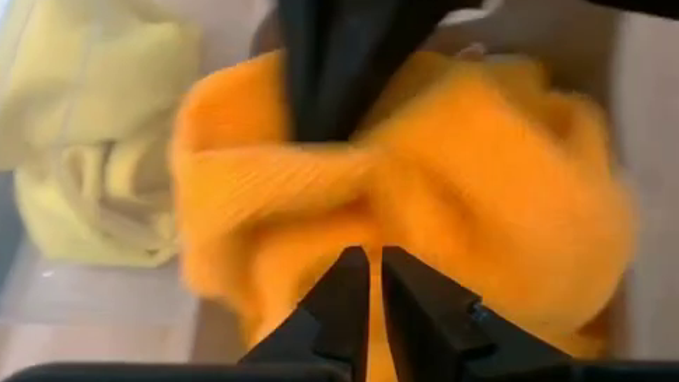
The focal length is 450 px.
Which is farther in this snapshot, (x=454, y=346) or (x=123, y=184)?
(x=123, y=184)

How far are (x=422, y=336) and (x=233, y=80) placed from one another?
11.1cm

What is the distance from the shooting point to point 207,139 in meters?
0.146

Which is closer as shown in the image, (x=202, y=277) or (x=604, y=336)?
(x=202, y=277)

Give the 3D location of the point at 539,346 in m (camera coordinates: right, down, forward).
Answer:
(0.027, 0.021, 0.062)

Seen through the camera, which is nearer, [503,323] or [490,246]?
[503,323]

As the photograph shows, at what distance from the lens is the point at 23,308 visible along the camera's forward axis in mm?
311

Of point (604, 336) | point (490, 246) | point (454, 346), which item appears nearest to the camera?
point (454, 346)

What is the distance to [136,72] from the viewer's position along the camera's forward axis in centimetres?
22.6

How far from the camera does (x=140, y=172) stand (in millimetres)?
234

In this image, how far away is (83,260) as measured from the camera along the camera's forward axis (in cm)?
26.5

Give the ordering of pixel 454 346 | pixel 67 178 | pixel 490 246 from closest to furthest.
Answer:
pixel 454 346
pixel 490 246
pixel 67 178

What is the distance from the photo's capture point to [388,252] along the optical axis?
0.101 metres

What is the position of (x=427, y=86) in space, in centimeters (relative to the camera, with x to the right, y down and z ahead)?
(2.8, -3.3, 14.4)

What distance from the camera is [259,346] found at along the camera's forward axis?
62 millimetres

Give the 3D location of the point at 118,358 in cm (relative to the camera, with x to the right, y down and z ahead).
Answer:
(-13.3, 10.1, 26.7)

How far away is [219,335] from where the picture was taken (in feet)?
0.814

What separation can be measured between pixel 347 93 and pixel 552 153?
0.063m

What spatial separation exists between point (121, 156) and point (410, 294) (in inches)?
7.76

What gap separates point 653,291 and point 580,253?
0.310ft

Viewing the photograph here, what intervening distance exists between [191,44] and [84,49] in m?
0.062

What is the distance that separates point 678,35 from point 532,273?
0.573 feet

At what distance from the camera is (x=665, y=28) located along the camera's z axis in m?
0.221
